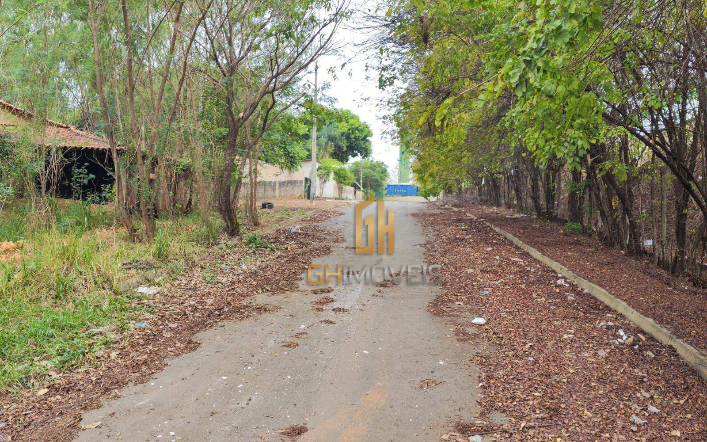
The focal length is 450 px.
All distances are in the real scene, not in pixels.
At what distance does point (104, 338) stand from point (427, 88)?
7.59m

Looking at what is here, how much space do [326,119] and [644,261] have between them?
27.7 ft

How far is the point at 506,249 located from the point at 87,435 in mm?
9582

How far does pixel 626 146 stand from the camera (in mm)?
8234

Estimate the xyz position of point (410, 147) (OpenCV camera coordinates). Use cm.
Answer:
(220, -283, 1712)

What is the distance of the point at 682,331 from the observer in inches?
189

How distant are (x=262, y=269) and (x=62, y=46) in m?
7.07

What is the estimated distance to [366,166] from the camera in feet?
211

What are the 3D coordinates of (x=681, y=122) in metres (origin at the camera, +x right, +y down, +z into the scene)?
(4.98, -1.49, 6.77)

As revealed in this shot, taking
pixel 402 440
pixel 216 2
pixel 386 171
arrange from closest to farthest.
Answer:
pixel 402 440
pixel 216 2
pixel 386 171

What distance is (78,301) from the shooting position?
5410mm

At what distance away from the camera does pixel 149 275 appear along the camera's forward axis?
6902 millimetres

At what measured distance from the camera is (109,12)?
8.84 m

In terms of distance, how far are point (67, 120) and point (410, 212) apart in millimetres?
17685

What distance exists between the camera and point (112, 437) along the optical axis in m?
3.17

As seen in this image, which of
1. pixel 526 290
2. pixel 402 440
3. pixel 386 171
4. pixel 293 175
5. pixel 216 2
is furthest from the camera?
pixel 386 171

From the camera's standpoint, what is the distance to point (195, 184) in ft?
36.5

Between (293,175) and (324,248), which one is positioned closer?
(324,248)

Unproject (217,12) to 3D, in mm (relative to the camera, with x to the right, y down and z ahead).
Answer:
(-3094, -4729, 10117)

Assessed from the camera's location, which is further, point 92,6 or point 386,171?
point 386,171

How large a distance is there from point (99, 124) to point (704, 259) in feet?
36.5

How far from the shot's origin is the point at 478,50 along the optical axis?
8133mm

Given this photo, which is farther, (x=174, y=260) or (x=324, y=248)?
(x=324, y=248)
